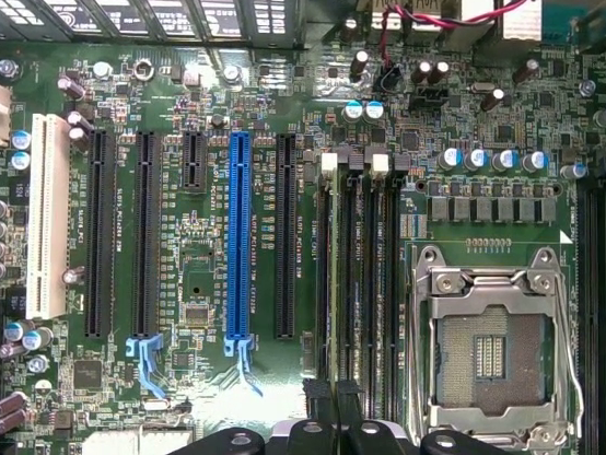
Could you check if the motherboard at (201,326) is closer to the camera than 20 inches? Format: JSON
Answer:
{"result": true}
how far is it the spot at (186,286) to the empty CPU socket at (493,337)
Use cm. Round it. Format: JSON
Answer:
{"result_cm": 14}
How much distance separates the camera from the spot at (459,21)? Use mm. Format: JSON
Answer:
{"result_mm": 181}
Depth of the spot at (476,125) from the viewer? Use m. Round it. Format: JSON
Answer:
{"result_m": 0.21}
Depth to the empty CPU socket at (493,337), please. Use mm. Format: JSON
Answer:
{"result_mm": 199}
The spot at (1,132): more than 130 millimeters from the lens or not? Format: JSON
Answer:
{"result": true}
